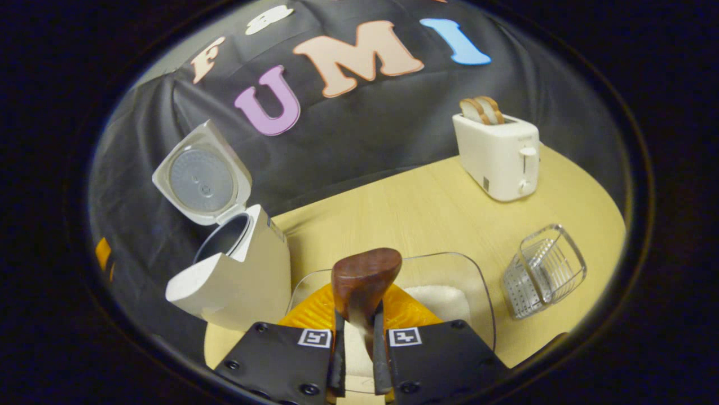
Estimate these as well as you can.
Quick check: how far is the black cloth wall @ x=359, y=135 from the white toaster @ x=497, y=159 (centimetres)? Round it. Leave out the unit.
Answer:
49
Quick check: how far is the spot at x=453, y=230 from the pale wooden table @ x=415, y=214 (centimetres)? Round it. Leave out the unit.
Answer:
10
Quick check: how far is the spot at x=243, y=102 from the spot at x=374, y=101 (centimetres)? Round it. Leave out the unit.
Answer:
55
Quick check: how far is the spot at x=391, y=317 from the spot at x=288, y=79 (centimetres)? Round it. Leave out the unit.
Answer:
77
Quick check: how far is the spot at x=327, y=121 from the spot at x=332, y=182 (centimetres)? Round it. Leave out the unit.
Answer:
29
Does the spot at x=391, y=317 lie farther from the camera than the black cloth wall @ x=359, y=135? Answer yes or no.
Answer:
no
